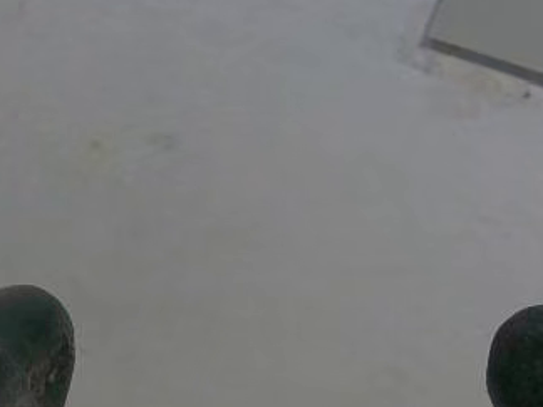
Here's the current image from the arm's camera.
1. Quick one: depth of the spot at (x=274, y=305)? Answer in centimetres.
67.6 cm
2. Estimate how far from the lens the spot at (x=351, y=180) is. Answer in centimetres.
62.3 cm
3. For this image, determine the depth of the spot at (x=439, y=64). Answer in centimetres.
58.0 cm
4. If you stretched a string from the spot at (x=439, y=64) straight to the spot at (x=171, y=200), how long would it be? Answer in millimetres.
278 mm
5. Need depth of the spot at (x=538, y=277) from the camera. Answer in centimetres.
60.6 cm
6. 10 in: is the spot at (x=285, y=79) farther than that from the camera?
yep
